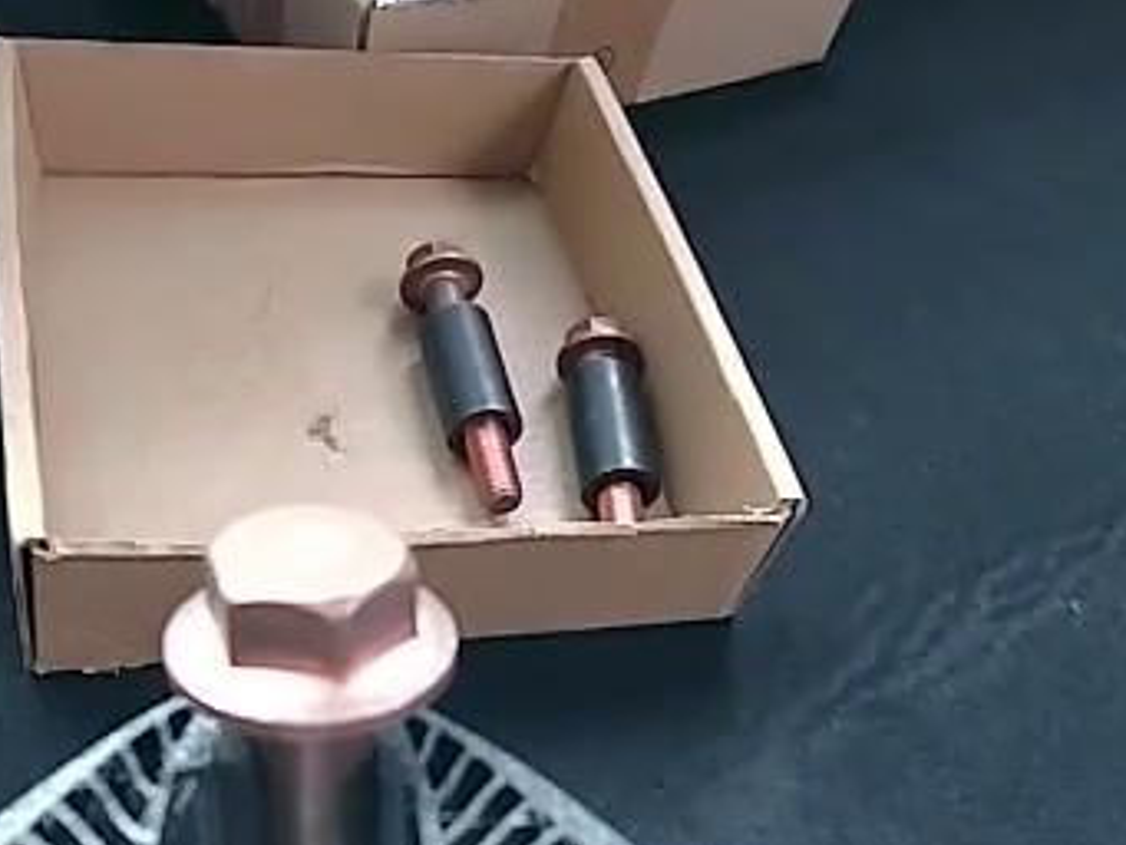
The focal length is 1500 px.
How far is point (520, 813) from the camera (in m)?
0.10
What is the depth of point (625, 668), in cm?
32.6
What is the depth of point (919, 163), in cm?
49.3
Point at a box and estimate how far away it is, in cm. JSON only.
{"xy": [206, 209], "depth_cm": 38.1}
